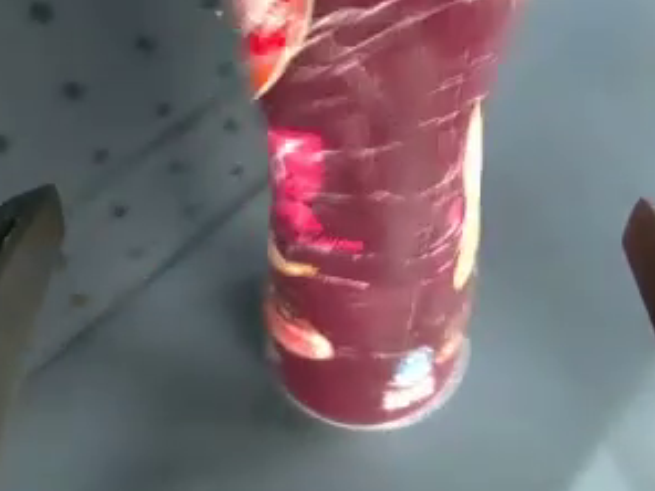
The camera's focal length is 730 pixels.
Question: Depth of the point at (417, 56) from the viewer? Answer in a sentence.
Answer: The image puts the point at (417, 56) at a depth of 138 millimetres.

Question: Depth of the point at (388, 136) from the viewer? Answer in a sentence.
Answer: The image puts the point at (388, 136) at a depth of 151 millimetres.

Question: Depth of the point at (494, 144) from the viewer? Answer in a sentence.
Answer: The image puts the point at (494, 144) at a depth of 313 millimetres.

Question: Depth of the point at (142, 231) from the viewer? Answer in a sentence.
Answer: The image puts the point at (142, 231) at a depth of 242 millimetres.

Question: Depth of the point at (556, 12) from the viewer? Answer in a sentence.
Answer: The image puts the point at (556, 12) at a depth of 373 millimetres.

